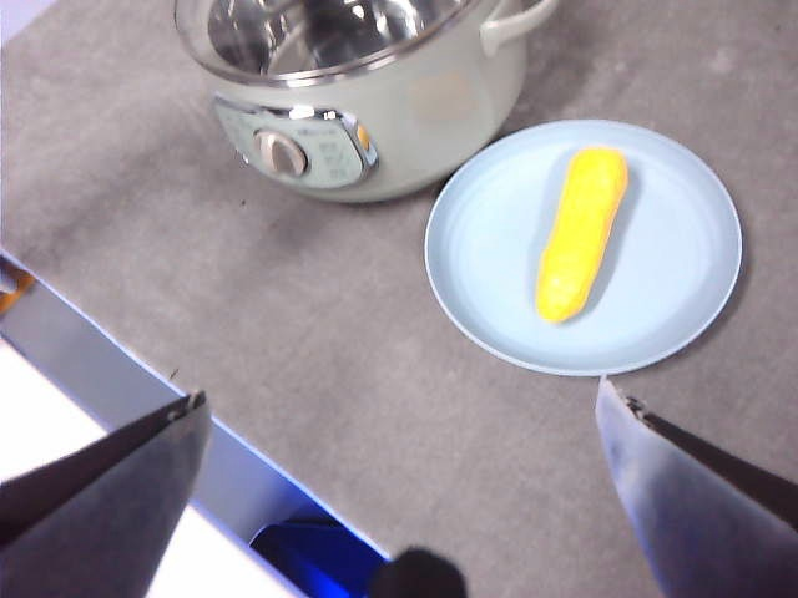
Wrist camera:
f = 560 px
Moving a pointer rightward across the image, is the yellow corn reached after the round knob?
Yes
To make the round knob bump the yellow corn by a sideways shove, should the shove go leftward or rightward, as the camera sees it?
Rightward
